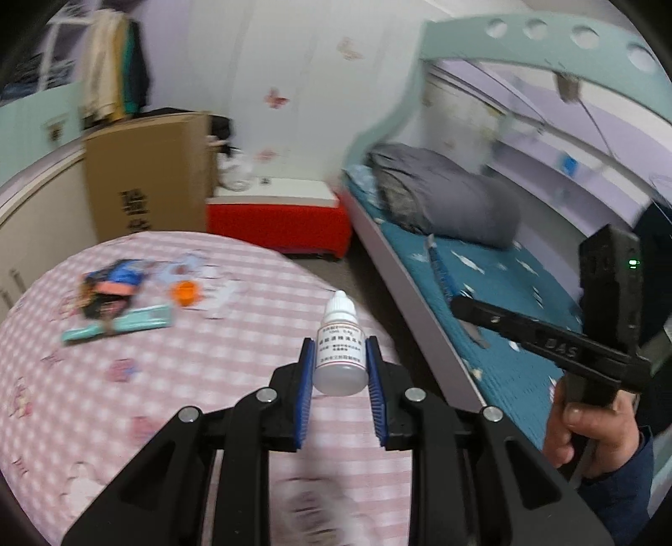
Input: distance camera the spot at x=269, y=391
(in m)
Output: 0.08
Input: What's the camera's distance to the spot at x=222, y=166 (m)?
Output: 1.11
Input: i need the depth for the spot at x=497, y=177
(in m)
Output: 1.61
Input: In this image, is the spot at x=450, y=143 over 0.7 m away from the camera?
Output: Yes
